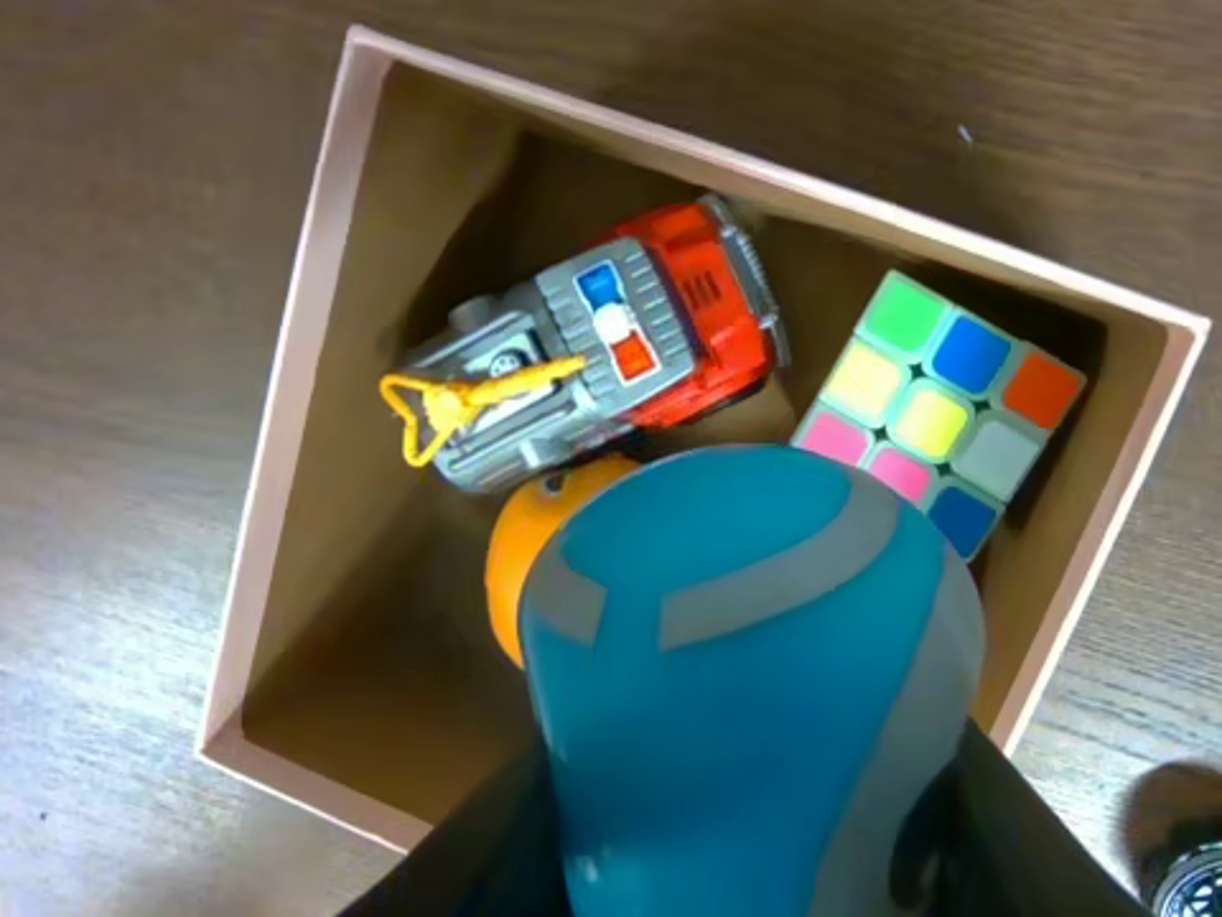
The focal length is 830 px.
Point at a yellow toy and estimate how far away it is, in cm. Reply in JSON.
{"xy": [533, 510], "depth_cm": 23.2}
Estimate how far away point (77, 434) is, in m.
0.327
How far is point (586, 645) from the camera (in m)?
0.080
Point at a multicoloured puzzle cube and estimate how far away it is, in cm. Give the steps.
Position in the image: (945, 398)
Edges: (844, 352), (1026, 468)
Size in pixels = sqrt((1026 - 844)^2 + (468 - 352)^2) = 216 px
Actual size ≈ 5.5 cm
Distance from the camera = focal length * actual size / size in pixels = 830 * 5.5 / 216 = 21.1 cm
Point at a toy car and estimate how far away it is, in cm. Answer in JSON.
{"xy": [650, 306], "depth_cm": 20.8}
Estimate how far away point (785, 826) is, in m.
0.068
